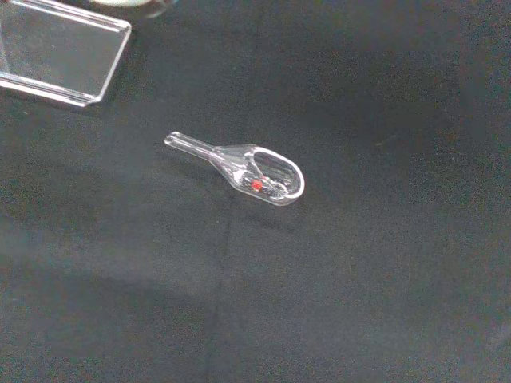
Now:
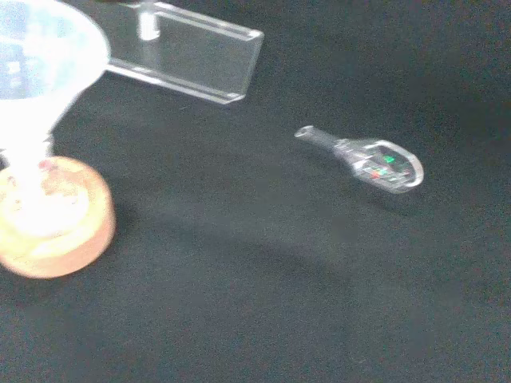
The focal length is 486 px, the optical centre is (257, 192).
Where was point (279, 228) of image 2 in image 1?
[133, 256]
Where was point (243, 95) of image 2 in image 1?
[104, 95]
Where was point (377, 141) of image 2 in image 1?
[257, 148]
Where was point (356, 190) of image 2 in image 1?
[232, 204]
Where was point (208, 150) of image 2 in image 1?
[52, 163]
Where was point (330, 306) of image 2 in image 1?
[188, 348]
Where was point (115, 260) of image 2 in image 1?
out of view
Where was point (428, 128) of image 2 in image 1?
[320, 130]
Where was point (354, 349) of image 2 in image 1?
out of view
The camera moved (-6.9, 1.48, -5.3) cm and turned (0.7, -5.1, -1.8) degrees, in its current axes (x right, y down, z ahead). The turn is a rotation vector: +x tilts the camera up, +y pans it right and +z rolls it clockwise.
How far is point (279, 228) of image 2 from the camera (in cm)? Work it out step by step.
In image 1: (133, 256)
Lens distortion: small
With the camera's turn undone = (133, 256) rotated by (-0.7, 5.1, 1.8) degrees = (176, 258)
Parallax in x = 176 - 279 = -103 px
Pixels from centre = 176 - 257 = -81 px
Depth = (focal length · move right - pixels from centre · move ahead) / parallax = (486 · (-6.9) - (-81) · (-5.3)) / (-103) = (-3353.4 - 429.3) / (-103) = -3782.7 / (-103) = 36.7 cm
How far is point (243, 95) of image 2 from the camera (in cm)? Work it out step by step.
In image 1: (104, 95)
Lens distortion: small
With the camera's turn undone = (104, 95) rotated by (-0.7, 5.1, 1.8) degrees = (154, 99)
Parallax in x = 154 - 243 = -89 px
Pixels from centre = 154 - 257 = -103 px
Depth = (focal length · move right - pixels from centre · move ahead) / parallax = (486 · (-6.9) - (-103) · (-5.3)) / (-89) = (-3353.4 - 545.9) / (-89) = -3899.3 / (-89) = 43.8 cm
